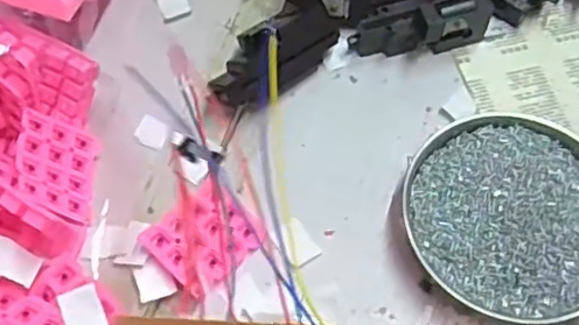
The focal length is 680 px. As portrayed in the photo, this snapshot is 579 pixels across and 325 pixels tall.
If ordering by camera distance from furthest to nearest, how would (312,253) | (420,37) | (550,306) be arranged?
(420,37) > (312,253) > (550,306)

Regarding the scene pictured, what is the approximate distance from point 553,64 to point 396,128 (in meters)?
0.13

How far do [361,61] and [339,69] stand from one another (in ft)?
0.06

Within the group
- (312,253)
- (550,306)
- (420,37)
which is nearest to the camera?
(550,306)

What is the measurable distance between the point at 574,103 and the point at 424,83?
0.346 feet

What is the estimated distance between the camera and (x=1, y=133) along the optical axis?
424 millimetres

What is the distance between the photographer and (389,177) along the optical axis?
1.435 feet

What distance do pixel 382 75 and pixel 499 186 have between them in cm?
12.0

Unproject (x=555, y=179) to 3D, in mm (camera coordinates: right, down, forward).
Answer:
(165, 11, 408)

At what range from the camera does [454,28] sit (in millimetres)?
464

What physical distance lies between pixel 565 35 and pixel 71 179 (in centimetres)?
35.8

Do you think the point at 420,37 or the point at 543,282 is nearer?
the point at 543,282

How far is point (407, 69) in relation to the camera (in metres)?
0.48

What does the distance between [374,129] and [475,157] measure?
72 mm

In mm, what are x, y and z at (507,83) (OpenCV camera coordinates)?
(153, -56, 468)

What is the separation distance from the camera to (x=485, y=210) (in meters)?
0.41

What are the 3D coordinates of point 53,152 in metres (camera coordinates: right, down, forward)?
(-0.140, -0.006, 0.414)

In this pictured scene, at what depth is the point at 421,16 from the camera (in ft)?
1.51

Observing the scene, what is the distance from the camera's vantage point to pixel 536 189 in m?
0.41

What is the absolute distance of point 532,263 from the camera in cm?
38.8

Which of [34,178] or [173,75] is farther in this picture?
[173,75]

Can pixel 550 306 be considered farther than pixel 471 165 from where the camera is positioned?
No

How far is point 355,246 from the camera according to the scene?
1.362 ft
